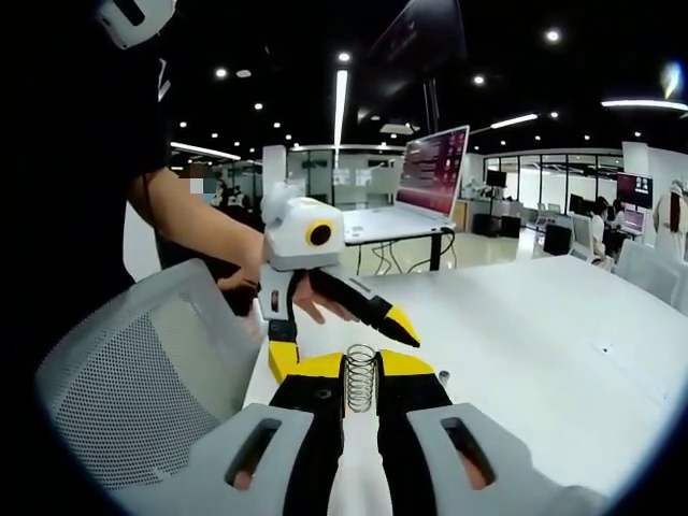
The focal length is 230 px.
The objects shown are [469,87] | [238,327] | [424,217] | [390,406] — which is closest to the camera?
[390,406]

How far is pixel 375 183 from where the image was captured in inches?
201.40

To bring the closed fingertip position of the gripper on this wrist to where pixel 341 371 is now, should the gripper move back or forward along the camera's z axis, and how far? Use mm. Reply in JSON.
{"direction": "back", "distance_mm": 36}

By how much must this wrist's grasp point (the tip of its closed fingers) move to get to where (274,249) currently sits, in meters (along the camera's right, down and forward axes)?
(-0.076, -0.065, 0.077)

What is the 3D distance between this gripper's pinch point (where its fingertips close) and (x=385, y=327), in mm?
99

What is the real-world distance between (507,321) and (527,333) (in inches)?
2.08

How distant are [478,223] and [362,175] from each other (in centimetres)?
284.3

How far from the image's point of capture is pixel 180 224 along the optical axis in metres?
0.26

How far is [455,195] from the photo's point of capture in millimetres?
463

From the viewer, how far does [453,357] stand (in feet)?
0.97

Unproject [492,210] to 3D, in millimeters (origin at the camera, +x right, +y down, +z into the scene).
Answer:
(3107, -949, 4319)

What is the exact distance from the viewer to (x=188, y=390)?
0.544 feet

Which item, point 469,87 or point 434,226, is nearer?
point 434,226

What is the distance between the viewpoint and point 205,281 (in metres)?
0.27

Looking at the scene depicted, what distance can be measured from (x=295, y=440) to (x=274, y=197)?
0.20 m

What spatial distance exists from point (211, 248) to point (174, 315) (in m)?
0.11

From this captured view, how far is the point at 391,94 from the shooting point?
3.19 metres

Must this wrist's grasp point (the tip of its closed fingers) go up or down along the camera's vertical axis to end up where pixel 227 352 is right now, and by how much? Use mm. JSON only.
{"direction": "down", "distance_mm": 75}

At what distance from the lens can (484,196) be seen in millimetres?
4483

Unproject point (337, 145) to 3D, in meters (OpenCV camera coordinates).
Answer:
(-0.368, -2.517, 4.935)

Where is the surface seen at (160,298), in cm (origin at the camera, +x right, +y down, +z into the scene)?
(-22.4, 5.3, 19.2)

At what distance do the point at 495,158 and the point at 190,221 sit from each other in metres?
6.48

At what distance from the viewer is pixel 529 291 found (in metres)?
0.46

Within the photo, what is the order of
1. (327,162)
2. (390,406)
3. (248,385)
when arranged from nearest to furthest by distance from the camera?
1. (390,406)
2. (248,385)
3. (327,162)

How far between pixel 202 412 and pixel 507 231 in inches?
213.81

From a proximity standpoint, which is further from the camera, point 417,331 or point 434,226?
point 434,226

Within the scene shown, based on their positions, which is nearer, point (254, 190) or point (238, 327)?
point (238, 327)
